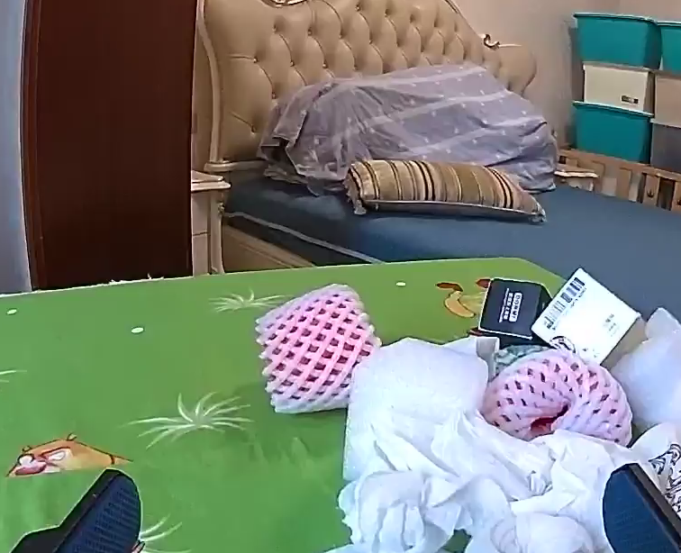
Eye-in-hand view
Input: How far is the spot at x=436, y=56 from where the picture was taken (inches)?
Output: ~102.0 in.
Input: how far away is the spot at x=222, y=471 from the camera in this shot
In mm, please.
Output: ~289 mm.
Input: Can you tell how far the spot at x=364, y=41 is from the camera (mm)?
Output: ~2325 mm.
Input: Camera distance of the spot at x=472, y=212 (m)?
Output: ~1.557 m.
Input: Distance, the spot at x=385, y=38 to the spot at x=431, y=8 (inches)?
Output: ~14.5 in.
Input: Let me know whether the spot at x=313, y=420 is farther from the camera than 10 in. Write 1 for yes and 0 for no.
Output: 1
